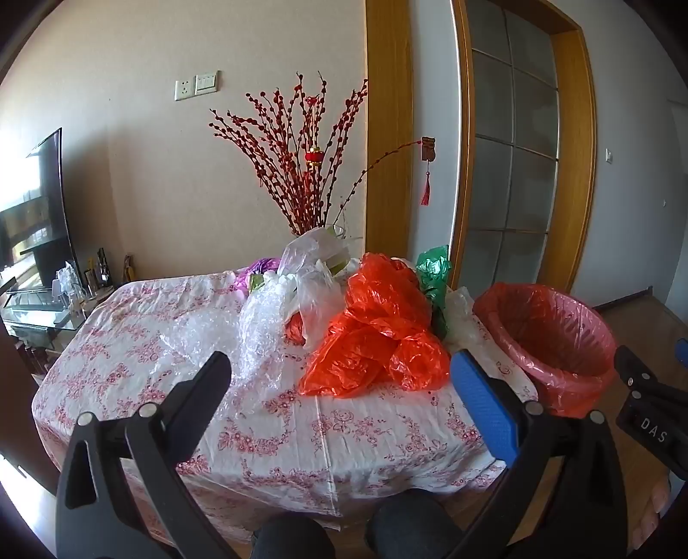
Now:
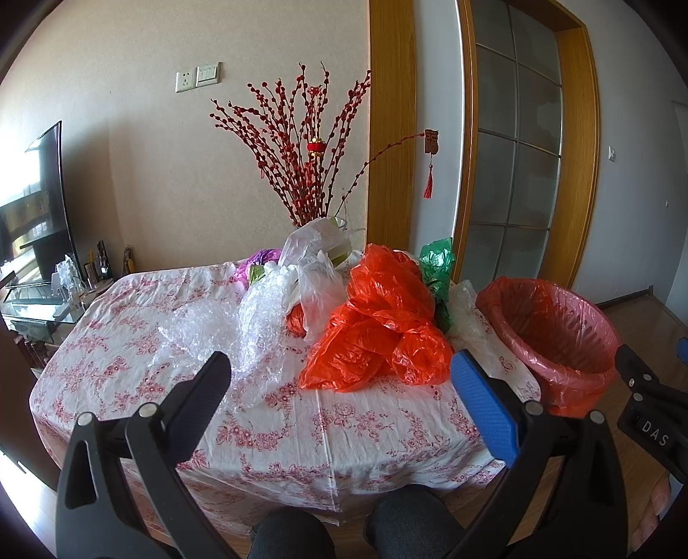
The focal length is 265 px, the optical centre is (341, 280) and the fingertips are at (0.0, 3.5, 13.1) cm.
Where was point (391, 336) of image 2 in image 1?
[389, 343]
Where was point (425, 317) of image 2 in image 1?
[422, 325]
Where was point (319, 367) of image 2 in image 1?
[318, 374]
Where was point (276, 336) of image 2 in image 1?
[274, 342]
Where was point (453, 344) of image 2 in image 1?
[450, 350]
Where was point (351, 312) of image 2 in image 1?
[348, 320]
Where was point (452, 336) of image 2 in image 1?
[448, 342]
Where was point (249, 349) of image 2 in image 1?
[248, 356]
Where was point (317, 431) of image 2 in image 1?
[316, 437]
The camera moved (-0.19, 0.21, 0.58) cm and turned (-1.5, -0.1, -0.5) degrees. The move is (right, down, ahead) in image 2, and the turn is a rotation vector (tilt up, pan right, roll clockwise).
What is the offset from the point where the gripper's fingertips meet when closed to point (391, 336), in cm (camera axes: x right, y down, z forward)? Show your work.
Same point in image 1: (389, 343)
Lens distortion: small
Corrected for the turn = (389, 343) rotated by (1.5, 0.1, 0.5) degrees = (389, 336)
Parallax in x = 389 − 391 = -2 px, too small to triangulate
Depth by eye ≈ 26.8 cm
Right of the camera = (x − centre x) × depth / focal length = (391 − 341) × 26.8 / 265 = 5.1 cm
Down from the camera = (y − centre y) × depth / focal length = (336 − 280) × 26.8 / 265 = 5.7 cm
From the fingertips = (right, down, depth) − fingertips = (5.1, 5.7, 26.8) − (0.0, 3.5, 13.1) = (5.1, 2.2, 13.7) cm
Would the fingertips close on that exact spot? no
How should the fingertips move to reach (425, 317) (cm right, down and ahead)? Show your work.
Same point in image 1: (422, 325)
Lens distortion: small
Corrected for the turn = (422, 325) rotated by (1.5, 0.1, 0.5) degrees = (422, 319)
Parallax in x = 422 − 425 = -3 px, too small to triangulate
Depth by eye ≈ 27.1 cm
Right of the camera ≈ 8.9 cm
Down from the camera ≈ 4.0 cm
From the fingertips = (right, down, depth) − fingertips = (8.9, 4.0, 27.1) − (0.0, 3.5, 13.1) = (8.9, 0.5, 14.0) cm
Would the fingertips close on that exact spot? no
